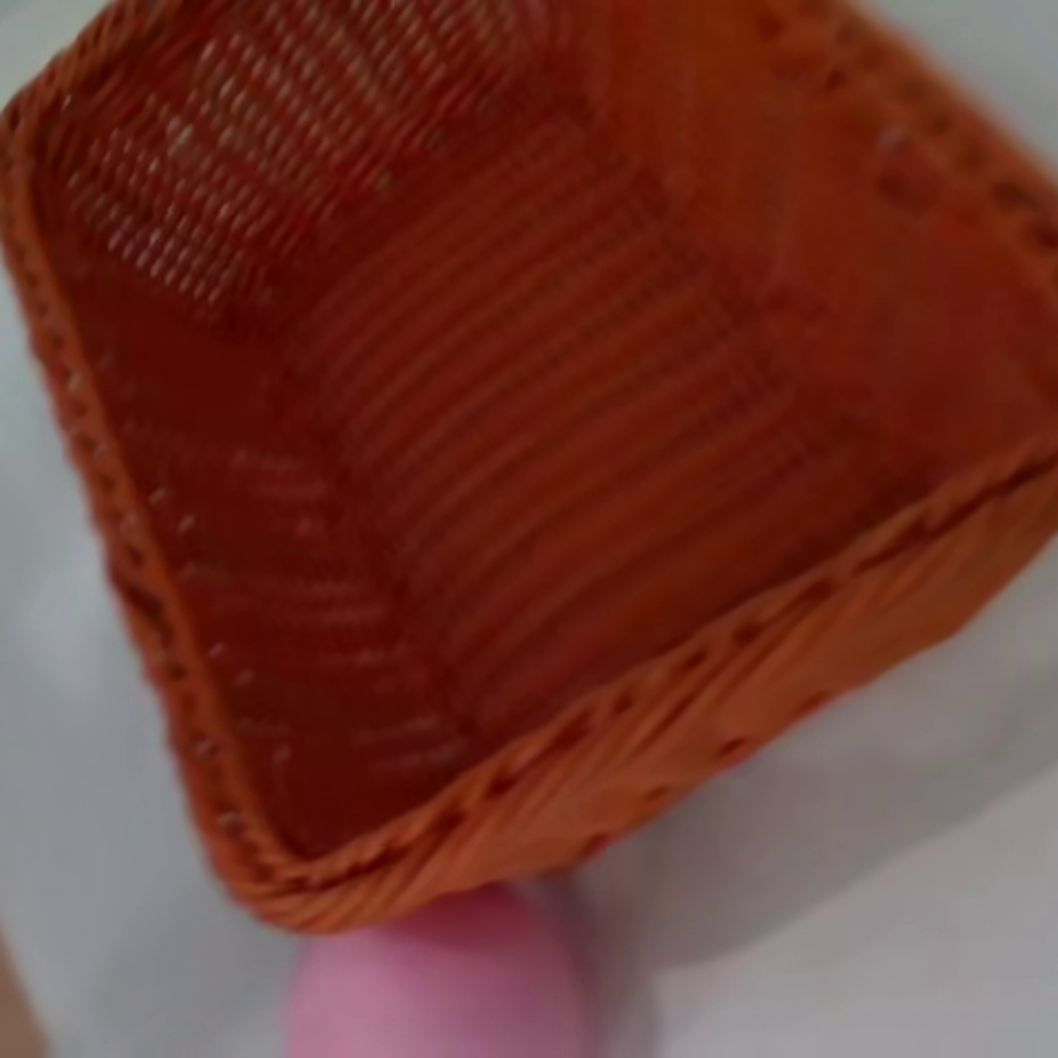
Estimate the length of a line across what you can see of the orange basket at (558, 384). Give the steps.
Physical size ≈ 21.8 cm
Edges: (96, 516), (1055, 193)
Apparent size = sqrt((1055 - 96)^2 + (516 - 193)^2) = 1012 px
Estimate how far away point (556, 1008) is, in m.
0.29
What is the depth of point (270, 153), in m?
0.42
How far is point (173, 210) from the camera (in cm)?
42.1
